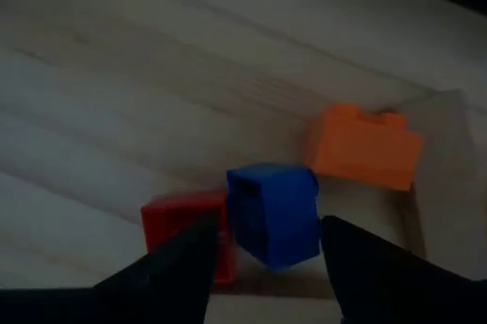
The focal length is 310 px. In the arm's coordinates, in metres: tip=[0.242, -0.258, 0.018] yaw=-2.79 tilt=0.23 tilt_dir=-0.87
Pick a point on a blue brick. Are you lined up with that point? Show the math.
Blue brick: at (271, 214)
Spot straight below the gripper: (273, 224)
Gap right in the image ≈ -0.001 m
Gap up in the image ≈ 0.006 m
Image right, in the arm's axes = (cos(yaw), sin(yaw)) = (cos(-2.79), sin(-2.79)) = (-0.939, -0.344)
Image up, in the arm's axes = (-sin(yaw), cos(yaw)) = (0.344, -0.939)
Move = gap right × image right + gap up × image up = -0.001 × (-0.939, -0.344) + 0.006 × (0.344, -0.939) = (0.003, -0.005) m
New position = tip + move = (0.242, -0.258) + (0.003, -0.005) = (0.245, -0.263) m
Length of the move = √(0.003² + (-0.005)²) = 0.006 m
Lined up (within 0.02 m)? 0.006 < 0.02, so yes
